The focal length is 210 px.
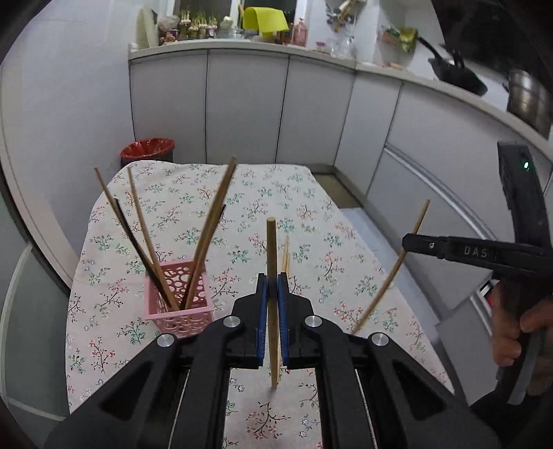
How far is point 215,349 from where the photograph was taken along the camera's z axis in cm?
6.4

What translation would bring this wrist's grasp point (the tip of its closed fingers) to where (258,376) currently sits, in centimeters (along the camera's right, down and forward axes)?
(-1.9, 16.2, 10.2)

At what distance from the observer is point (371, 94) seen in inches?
33.92

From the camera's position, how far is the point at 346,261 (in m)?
0.405

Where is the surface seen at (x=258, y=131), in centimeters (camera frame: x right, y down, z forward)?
(-7.8, -53.0, 107.6)

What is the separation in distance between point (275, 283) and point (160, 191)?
50.5cm

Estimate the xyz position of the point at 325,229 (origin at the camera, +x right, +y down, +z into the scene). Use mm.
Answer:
(118, 3, 472)

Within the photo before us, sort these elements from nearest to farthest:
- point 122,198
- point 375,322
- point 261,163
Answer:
point 375,322 → point 122,198 → point 261,163

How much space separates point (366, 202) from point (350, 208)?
0.325 feet

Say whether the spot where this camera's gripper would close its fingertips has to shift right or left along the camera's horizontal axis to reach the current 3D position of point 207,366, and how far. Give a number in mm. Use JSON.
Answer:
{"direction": "left", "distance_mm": 20}

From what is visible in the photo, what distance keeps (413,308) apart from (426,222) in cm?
34.6

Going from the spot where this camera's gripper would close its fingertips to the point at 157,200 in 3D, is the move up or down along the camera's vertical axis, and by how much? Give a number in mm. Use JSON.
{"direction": "up", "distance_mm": 104}

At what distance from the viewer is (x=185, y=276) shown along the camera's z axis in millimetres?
265

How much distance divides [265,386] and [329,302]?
174 millimetres

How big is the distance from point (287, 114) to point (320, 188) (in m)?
0.672

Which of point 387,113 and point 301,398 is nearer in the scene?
point 301,398

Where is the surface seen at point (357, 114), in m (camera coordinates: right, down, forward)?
(0.477, -0.642, 1.006)

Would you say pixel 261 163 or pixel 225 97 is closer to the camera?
pixel 225 97

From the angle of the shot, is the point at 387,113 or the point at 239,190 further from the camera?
the point at 387,113

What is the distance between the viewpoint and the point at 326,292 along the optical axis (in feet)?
1.142

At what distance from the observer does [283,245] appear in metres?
0.423

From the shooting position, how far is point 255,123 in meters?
1.042

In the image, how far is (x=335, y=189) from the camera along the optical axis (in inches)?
49.74

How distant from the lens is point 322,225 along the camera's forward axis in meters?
0.483

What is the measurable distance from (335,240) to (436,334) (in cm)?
65.9

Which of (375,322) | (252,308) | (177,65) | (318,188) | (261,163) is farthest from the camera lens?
(261,163)

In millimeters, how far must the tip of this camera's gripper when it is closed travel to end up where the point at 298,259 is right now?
276
